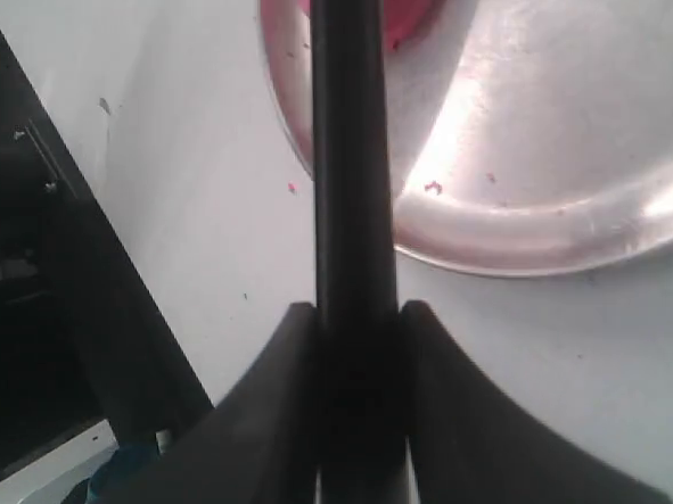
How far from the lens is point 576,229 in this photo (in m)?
0.200

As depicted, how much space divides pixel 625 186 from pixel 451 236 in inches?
2.60

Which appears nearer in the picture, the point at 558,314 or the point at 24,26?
the point at 558,314

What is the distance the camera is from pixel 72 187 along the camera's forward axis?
48.2 cm

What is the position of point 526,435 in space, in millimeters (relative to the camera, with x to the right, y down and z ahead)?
(24, 23, 72)

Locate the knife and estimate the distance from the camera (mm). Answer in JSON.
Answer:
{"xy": [351, 150], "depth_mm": 113}

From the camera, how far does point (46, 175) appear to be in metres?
0.496

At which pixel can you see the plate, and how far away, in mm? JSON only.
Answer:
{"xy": [554, 224], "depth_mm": 205}

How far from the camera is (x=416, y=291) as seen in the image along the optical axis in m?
0.256

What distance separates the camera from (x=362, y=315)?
111 millimetres

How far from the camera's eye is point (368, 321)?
0.364 feet

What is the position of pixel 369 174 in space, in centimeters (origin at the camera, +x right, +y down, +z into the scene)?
(0.7, -1.6, 11.4)

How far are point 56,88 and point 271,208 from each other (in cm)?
31.3

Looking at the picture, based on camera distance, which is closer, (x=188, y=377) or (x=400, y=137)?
(x=400, y=137)

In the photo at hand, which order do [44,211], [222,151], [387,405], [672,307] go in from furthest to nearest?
1. [44,211]
2. [222,151]
3. [672,307]
4. [387,405]

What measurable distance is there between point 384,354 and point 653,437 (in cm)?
13.6

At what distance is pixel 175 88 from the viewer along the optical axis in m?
0.391

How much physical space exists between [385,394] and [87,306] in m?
0.478

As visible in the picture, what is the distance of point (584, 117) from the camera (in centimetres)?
19.9

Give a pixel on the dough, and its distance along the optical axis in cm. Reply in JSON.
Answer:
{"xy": [399, 6], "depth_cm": 23.7}
